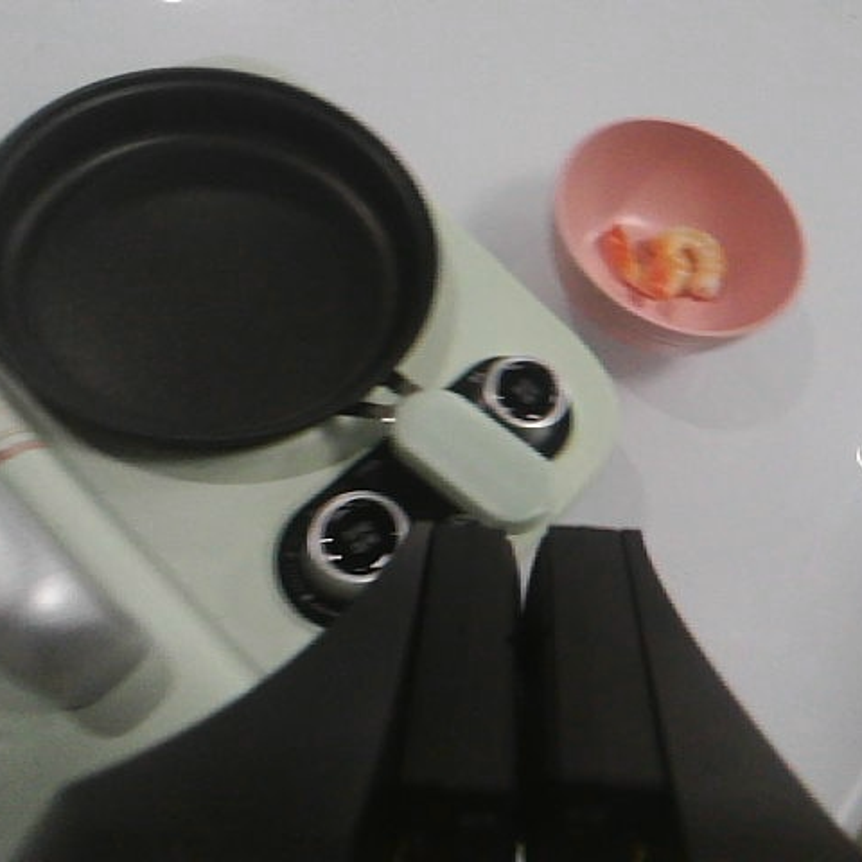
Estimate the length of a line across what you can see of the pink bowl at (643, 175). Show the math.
Actual size ~ 12.8 cm
Opposite edges: (558, 199), (804, 260)
Apparent size = sqrt((804 - 558)**2 + (260 - 199)**2) = 253 px
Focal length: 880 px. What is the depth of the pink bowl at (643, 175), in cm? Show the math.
Distance = focal length * actual size / apparent size = 880 * 12.8 / 253 = 44.5 cm
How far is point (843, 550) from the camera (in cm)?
44.2
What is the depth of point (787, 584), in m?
0.42
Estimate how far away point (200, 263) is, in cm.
35.5
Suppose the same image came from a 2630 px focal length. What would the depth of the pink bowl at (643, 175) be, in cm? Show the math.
Distance = focal length * actual size / apparent size = 2630 * 12.8 / 253 = 133.1 cm
